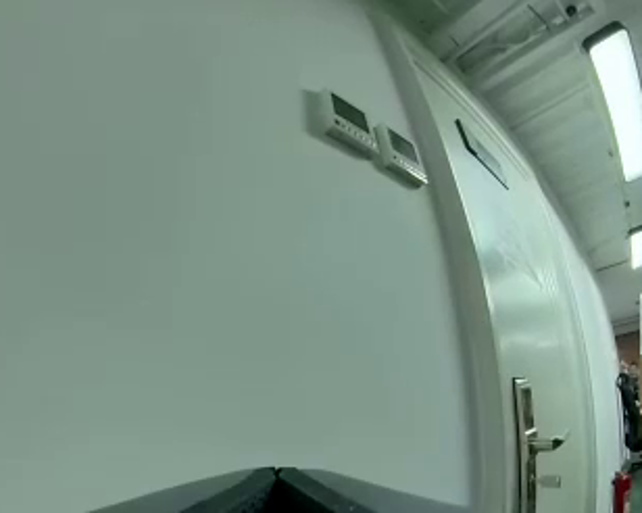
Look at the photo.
Looking through the camera, point (5, 511) is about 80 mm away.
The distance between the lens and point (15, 149) is 164 mm.
Looking through the camera, point (211, 463) is about 168 mm away.
Of the two, point (353, 349) and point (509, 301), the one nearest the camera is point (353, 349).
The direct distance between point (5, 511) and point (509, 301) works out to 825 mm.
